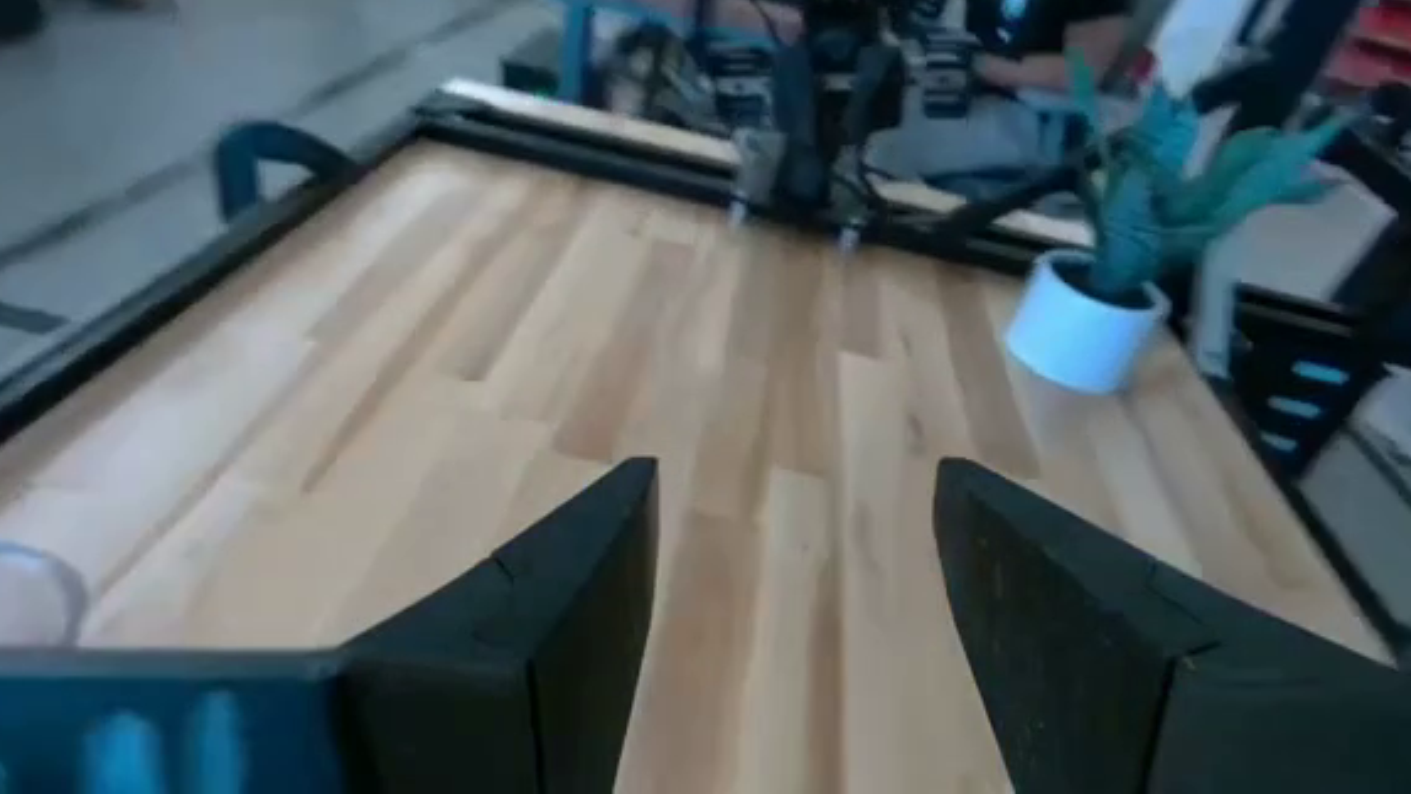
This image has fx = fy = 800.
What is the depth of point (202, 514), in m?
0.364
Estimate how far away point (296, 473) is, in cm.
39.6
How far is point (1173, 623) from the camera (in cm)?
6.4
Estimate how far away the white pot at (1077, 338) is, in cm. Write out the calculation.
Real size ≈ 9.6 cm
Opposite edges: (1025, 294), (1141, 352)
Size in the image = √((1141 − 1025)² + (352 − 294)²) = 130 px
Distance = focal length × real size ÷ size in the image = 800 × 9.6 ÷ 130 = 59.1 cm
